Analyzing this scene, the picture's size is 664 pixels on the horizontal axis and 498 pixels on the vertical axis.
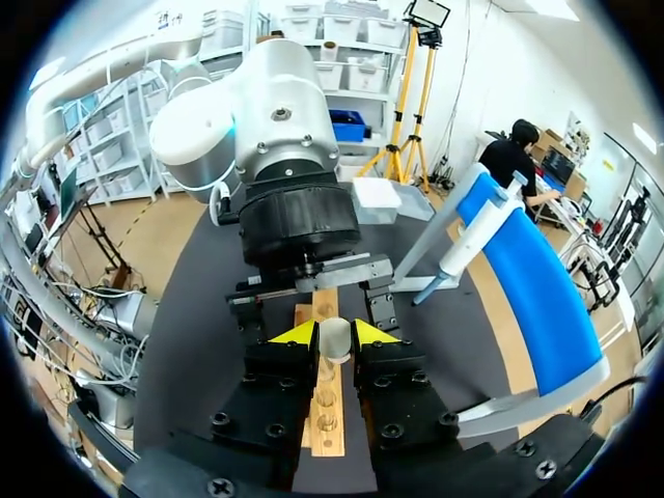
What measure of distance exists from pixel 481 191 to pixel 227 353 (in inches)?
17.58

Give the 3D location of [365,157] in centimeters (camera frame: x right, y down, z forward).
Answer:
(28.7, -83.1, 201.4)

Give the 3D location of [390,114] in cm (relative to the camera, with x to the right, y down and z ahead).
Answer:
(54.2, -127.5, 187.4)

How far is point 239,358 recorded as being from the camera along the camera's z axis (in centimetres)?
29.5

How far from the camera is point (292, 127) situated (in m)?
0.15

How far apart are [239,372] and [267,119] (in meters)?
0.34

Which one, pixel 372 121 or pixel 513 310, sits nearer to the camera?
pixel 513 310

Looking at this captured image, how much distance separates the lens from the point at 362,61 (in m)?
1.14

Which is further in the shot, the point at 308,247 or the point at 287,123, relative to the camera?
the point at 287,123

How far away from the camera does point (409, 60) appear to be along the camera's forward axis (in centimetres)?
107.6

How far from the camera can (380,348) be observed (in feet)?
0.31

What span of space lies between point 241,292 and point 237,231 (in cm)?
39.1

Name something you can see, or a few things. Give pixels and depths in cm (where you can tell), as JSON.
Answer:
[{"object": "rack", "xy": [324, 416], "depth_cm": 18.4}, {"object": "white pipette", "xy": [476, 237], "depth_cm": 20.0}, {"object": "stopper", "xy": [334, 343]}]

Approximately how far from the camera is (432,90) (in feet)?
5.59

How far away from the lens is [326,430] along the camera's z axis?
172mm

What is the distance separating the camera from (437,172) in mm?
2359

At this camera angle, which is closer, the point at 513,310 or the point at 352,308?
the point at 513,310

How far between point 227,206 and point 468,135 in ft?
9.14
